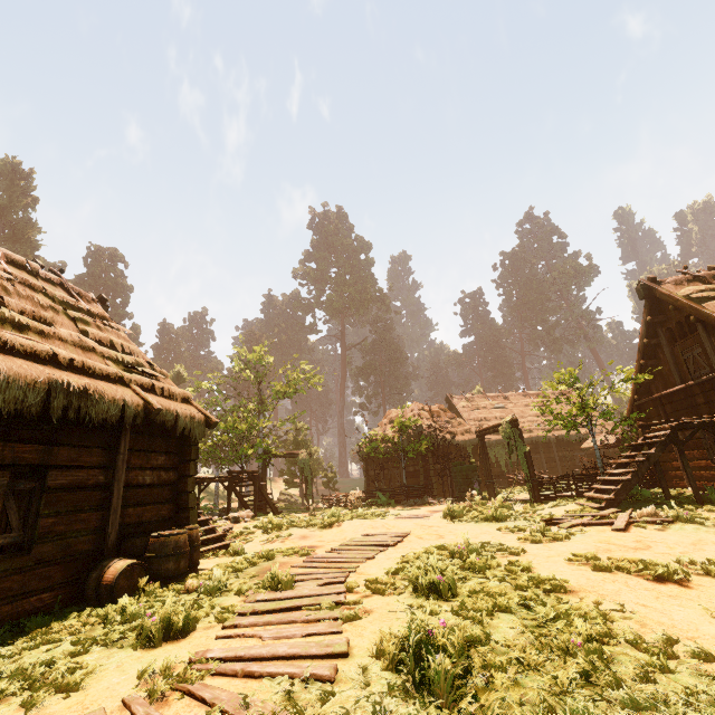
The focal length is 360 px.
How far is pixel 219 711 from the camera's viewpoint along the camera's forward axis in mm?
2691

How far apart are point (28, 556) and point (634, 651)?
789 cm

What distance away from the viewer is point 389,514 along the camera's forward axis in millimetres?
14297

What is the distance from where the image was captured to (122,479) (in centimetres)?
707

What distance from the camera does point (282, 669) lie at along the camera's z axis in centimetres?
313

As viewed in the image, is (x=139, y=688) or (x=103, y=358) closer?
(x=139, y=688)

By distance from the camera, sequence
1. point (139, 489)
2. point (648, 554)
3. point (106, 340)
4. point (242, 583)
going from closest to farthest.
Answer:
point (242, 583), point (648, 554), point (139, 489), point (106, 340)

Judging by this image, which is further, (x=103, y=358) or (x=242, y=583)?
(x=103, y=358)

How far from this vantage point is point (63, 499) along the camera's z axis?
6008mm

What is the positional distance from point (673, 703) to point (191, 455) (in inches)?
351

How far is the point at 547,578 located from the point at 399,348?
193ft

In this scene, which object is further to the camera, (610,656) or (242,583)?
(242,583)

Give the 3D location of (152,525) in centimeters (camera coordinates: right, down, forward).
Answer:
(-444, 364, 774)

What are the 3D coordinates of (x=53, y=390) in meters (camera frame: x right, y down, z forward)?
(-4.87, 0.53, 5.71)

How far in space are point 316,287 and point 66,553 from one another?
63.7 metres

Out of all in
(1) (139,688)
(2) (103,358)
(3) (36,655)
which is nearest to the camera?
(1) (139,688)

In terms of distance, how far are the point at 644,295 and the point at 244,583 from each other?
1648 cm

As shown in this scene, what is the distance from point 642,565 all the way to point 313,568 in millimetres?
5597

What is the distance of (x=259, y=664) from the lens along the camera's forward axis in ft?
10.7

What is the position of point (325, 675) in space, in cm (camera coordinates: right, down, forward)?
(-27, 268, 301)

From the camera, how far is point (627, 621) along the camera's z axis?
160 inches

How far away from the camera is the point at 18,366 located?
541cm

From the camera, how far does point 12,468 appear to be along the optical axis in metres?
5.45
